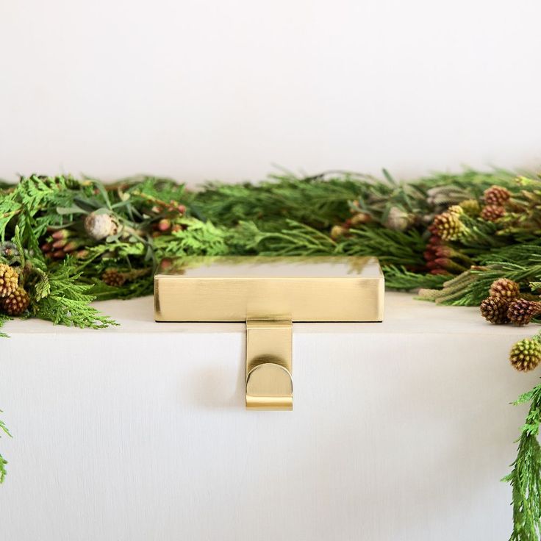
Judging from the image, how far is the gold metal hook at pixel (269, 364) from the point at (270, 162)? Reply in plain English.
The estimated distance from the point at (270, 162) to the gold metal hook at pixel (269, 364) is 25.9 centimeters.
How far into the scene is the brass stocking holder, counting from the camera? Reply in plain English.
The distance between the lens and the brass stocking holder is 57.4 centimeters.
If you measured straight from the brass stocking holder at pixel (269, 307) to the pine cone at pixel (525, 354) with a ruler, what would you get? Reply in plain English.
In the real scene, the brass stocking holder at pixel (269, 307) and the pine cone at pixel (525, 354) are separated by 14.3 centimeters, point to point.
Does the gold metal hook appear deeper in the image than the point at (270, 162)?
No.
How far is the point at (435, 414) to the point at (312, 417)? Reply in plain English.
The distance of the point at (435, 414) from the point at (312, 417) is about 6.8 centimeters.
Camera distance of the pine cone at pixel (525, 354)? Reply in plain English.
From where the picture was taken, the pine cone at pixel (525, 354) is about 52.8 centimeters away.
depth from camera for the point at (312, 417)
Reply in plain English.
The range from the camera to the point at (312, 417) is 55.8 centimeters.
